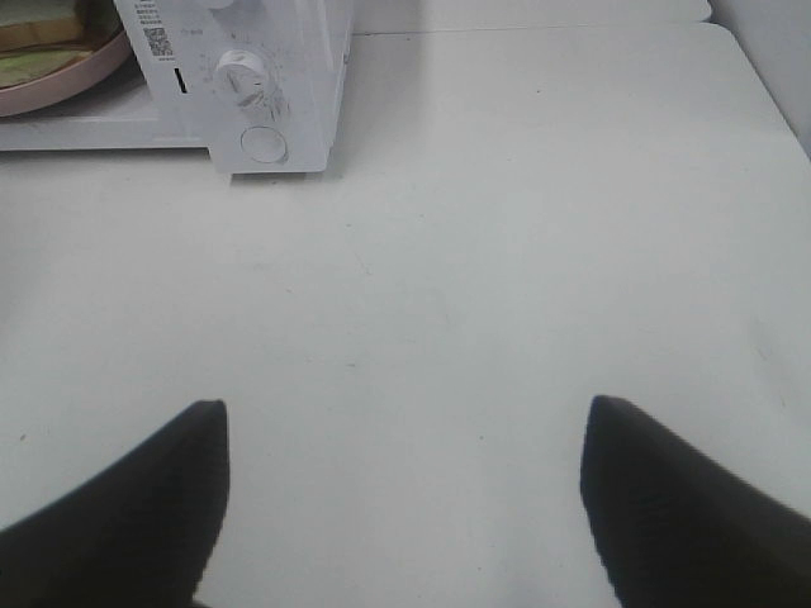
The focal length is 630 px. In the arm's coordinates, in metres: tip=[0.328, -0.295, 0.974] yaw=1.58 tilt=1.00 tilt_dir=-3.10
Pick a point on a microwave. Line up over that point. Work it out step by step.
Microwave: pixel (311, 52)
Where the gripper would land: below the image
Offset right in the image ~ -0.069 m
Offset up in the image ~ 0.355 m
Image right, in the arm's axes = (cos(yaw), sin(yaw)) = (cos(1.58), sin(1.58)) = (-0.009, 1.000)
Image up, in the arm's axes = (-sin(yaw), cos(yaw)) = (-1.000, -0.009)
Move = offset right * image right + offset up * image up = -0.069 * (-0.009, 1.000) + 0.355 * (-1.000, -0.009) = (-0.354, -0.072) m
Target = tip + move = (0.328, -0.295) + (-0.354, -0.072) = (-0.026, -0.367) m
Length of the move = sqrt((-0.354)**2 + (-0.072)**2) = 0.361 m
Lined up already (within 0.02 m)? 0.361 >= 0.02, so no
